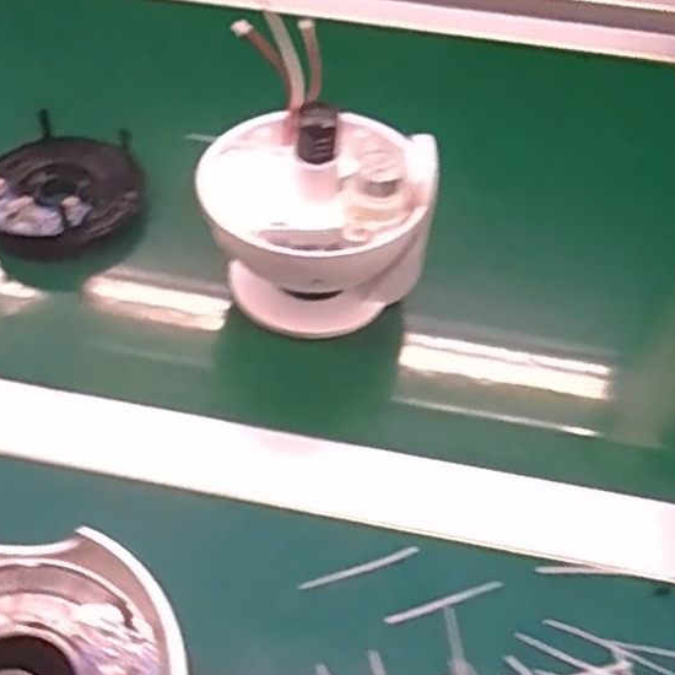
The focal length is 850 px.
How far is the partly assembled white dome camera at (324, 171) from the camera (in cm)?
45.6
